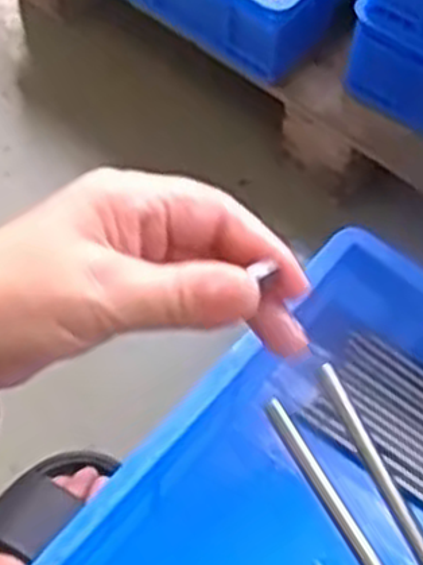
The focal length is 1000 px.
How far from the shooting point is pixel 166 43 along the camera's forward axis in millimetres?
1173

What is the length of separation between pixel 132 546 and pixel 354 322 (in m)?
0.258

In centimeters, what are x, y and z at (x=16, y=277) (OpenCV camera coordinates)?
(-6.8, -0.2, 35.2)

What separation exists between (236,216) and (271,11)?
59.6 cm

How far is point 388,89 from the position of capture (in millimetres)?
970

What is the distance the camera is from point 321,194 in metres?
1.081

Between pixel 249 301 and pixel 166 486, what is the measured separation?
0.477m

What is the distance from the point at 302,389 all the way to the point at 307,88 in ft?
1.046

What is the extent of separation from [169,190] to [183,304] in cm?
4.6

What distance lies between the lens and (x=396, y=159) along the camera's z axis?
1.004 m

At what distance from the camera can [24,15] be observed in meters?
1.233

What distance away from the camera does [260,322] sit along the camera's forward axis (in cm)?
38.2

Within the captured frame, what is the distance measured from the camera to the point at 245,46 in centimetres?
98.4

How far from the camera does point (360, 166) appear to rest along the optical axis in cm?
106.0

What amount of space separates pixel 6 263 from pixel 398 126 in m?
0.710

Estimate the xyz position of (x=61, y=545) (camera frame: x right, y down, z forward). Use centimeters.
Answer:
(-10.1, 17.6, 66.6)

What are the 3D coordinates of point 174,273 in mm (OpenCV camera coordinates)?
(-13, -3, 357)

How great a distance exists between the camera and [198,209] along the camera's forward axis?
368 millimetres
